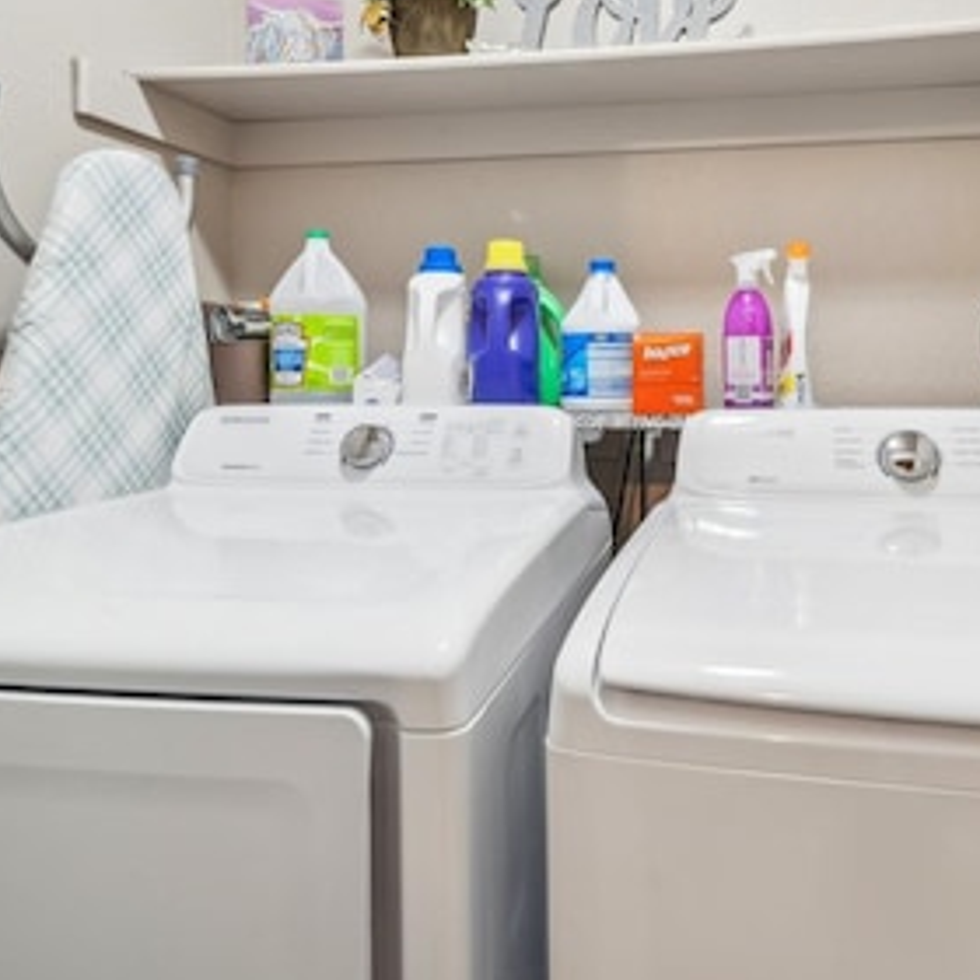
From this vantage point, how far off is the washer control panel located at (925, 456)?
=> 4.0 feet
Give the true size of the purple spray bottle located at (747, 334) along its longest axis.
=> 0.7 feet
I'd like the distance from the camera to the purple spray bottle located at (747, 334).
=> 4.9 feet
